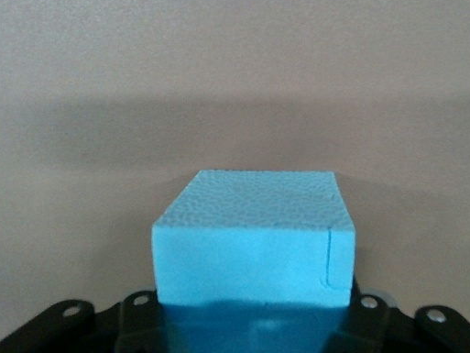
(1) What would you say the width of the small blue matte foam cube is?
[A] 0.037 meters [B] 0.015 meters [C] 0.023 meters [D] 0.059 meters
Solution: [D] 0.059 meters
